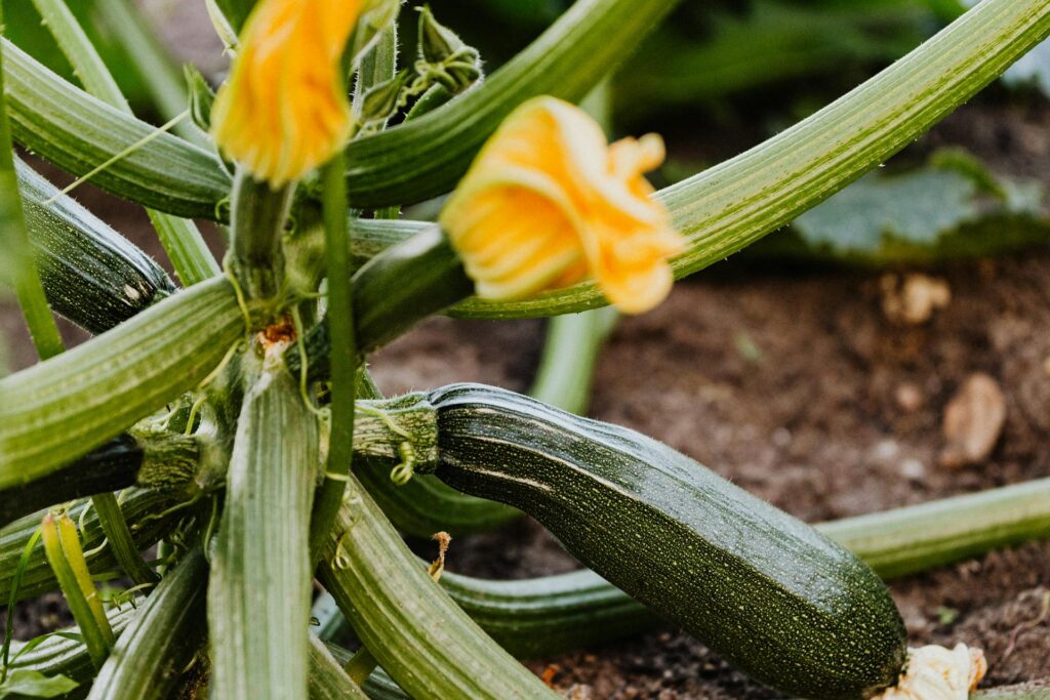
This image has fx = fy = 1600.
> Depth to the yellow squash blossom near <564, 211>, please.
about 19.4 in
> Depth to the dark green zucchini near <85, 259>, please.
about 25.1 in
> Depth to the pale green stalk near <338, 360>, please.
about 21.1 in
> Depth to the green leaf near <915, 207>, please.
about 41.2 in
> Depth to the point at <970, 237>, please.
about 40.7 in
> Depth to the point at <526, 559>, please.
about 34.4 in
